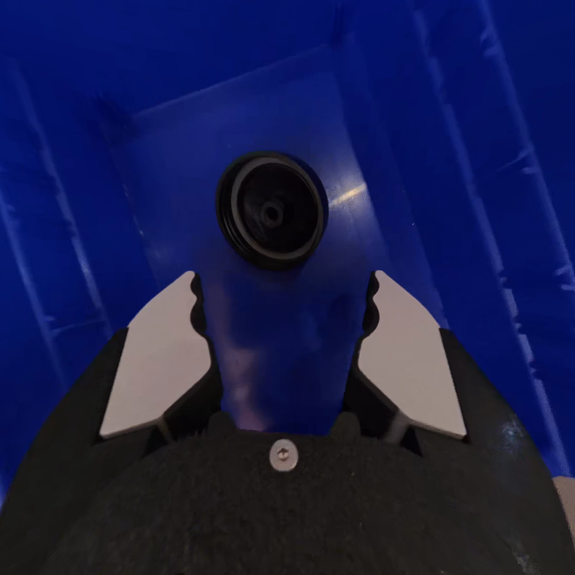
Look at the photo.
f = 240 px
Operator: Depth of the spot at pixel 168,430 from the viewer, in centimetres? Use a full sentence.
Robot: From the lens, the spot at pixel 168,430 is about 6.1 cm away.
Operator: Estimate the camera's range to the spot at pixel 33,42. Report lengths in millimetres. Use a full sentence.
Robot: The z-distance from the camera to the spot at pixel 33,42 is 116 mm.
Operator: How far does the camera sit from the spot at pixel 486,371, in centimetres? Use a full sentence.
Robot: In this image, the depth of the spot at pixel 486,371 is roughly 14.6 cm.
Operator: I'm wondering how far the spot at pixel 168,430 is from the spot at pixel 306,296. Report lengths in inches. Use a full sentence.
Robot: The spot at pixel 306,296 and the spot at pixel 168,430 sit about 4.7 in from each other.
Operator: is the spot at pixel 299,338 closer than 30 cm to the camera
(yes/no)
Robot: Yes
